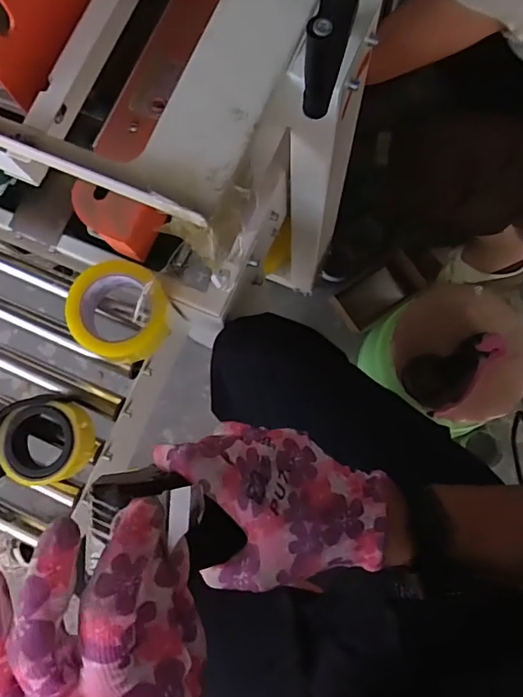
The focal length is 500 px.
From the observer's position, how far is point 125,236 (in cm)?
56.3

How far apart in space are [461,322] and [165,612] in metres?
0.923

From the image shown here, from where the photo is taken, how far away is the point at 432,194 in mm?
1213

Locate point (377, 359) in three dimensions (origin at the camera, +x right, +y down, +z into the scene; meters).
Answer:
(0.242, 0.022, 1.043)

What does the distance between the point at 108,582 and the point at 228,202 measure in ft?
1.073

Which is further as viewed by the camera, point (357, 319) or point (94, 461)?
point (357, 319)

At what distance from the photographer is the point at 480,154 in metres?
1.100

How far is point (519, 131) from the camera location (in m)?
1.018

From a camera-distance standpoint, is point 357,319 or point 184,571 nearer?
point 184,571

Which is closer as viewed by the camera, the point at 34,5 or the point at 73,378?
the point at 34,5

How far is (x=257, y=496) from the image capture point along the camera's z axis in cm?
29.9

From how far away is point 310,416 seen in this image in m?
0.602

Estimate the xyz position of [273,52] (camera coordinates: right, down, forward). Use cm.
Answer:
(1.1, -26.5, 44.8)

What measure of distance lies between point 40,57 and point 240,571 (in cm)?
48.4

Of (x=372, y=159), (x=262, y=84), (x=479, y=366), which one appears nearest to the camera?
(x=262, y=84)

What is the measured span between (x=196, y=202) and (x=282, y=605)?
18.11 inches

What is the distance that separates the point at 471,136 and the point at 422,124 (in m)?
0.117

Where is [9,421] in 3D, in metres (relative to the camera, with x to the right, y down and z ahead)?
(-0.274, 0.079, 0.552)

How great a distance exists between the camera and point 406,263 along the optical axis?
1.189 m

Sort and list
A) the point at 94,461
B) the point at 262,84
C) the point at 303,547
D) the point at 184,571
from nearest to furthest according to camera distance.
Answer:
the point at 184,571, the point at 303,547, the point at 262,84, the point at 94,461

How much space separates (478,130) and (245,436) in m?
1.039

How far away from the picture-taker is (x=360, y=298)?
3.975ft

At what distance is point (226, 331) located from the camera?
0.634 meters
